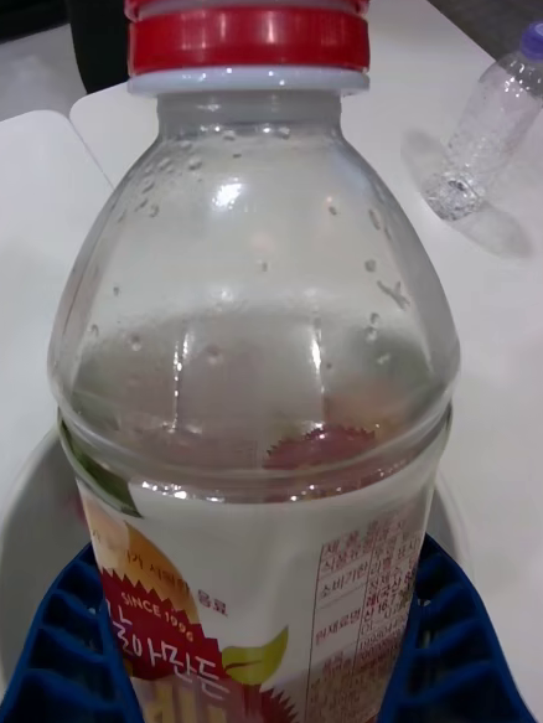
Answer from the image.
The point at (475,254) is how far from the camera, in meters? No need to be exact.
approx. 0.58 meters

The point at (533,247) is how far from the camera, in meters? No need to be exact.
approx. 0.59 meters

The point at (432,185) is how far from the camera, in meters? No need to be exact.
approx. 0.61 meters

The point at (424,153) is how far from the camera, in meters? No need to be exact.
approx. 0.64 meters

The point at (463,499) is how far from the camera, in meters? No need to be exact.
approx. 0.45 meters

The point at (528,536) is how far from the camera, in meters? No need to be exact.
approx. 0.44 meters

